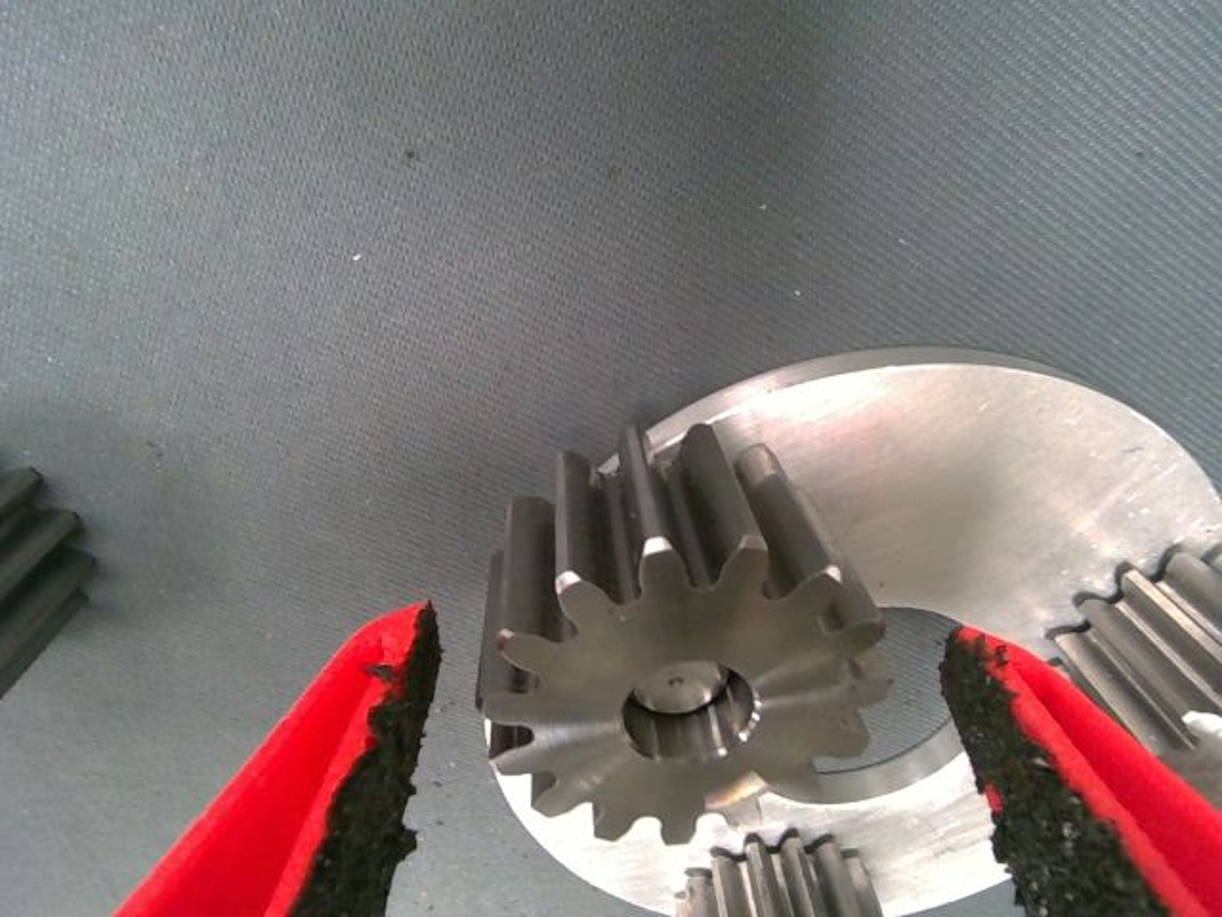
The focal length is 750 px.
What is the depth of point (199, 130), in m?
0.092
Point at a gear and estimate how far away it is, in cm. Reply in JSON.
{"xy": [697, 648], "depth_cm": 8.3}
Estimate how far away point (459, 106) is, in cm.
9.2
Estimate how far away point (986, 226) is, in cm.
10.4
